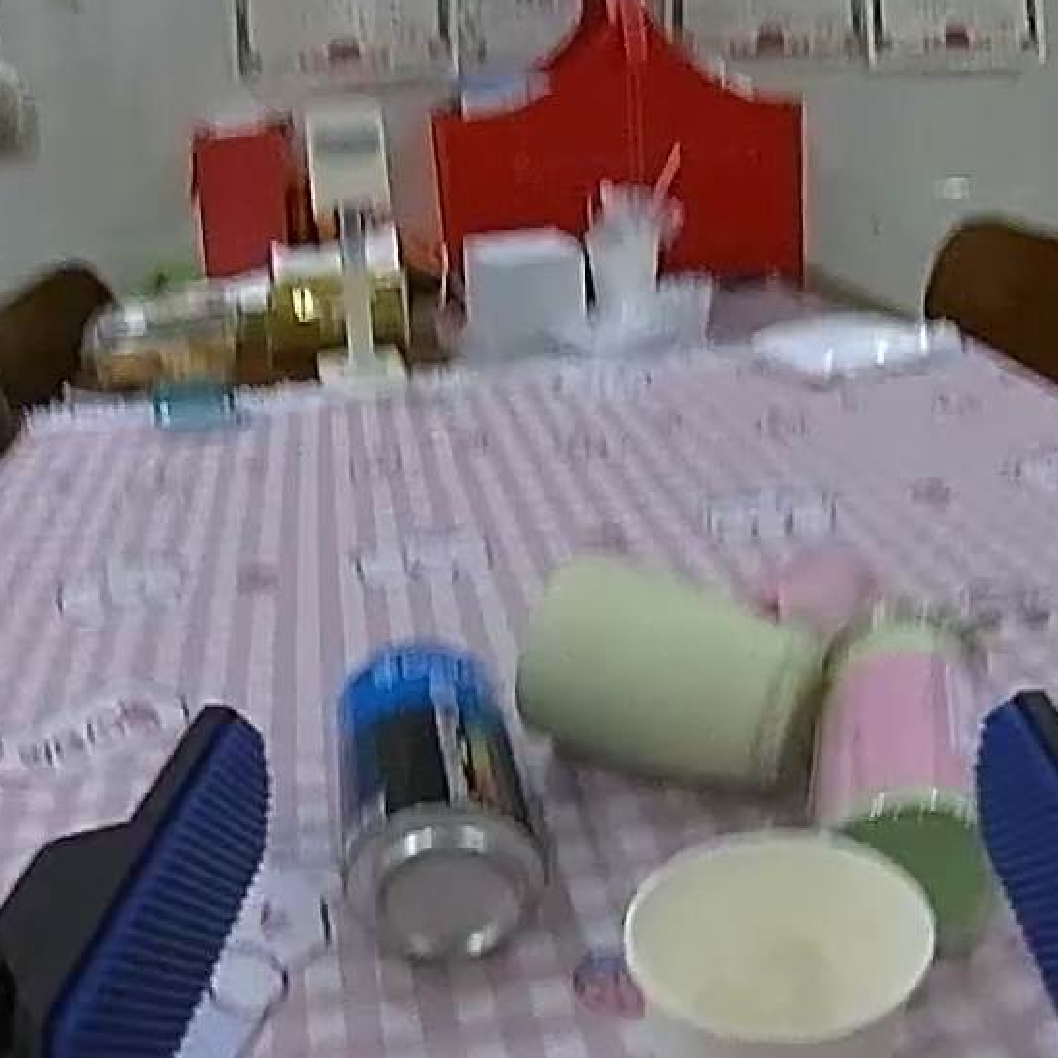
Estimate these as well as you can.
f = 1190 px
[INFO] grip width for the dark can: 6.1 cm.
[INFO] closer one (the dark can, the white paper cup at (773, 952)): The white paper cup.
